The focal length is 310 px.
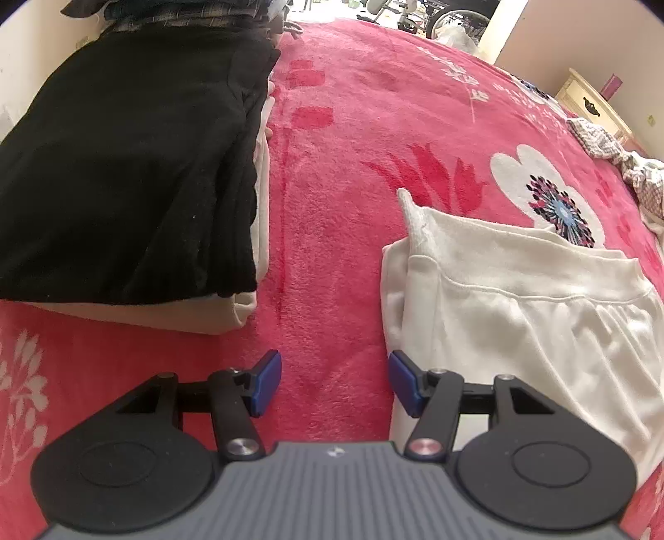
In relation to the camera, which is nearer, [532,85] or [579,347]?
[579,347]

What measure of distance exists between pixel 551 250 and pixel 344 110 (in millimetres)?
261

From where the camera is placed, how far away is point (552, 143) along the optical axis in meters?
0.431

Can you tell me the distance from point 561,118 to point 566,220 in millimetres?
457

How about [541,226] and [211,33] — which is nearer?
[211,33]

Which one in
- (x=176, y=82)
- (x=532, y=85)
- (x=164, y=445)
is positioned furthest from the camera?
(x=532, y=85)

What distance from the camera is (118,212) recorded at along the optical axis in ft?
0.304

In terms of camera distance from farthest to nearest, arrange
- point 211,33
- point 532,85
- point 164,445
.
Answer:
1. point 532,85
2. point 211,33
3. point 164,445

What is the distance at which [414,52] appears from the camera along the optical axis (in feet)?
1.455

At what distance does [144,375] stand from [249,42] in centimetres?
26.2

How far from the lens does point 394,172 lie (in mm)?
273

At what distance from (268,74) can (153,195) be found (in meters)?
0.163

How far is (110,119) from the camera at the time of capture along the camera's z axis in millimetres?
115

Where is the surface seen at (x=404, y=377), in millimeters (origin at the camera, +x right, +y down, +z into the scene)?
(25, 35, 110)

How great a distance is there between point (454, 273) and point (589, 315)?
157 millimetres

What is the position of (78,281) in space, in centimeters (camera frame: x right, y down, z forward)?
(-9.7, 0.0, 8.7)

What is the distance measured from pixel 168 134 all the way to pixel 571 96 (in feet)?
6.084

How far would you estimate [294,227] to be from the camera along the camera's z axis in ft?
0.722

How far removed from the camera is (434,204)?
0.265 metres

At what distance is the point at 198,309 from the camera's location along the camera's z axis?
0.443 ft

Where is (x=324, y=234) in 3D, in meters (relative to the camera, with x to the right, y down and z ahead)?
(-0.009, -0.034, 0.223)

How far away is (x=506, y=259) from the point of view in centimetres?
23.9

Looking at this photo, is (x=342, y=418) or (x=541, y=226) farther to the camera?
(x=541, y=226)
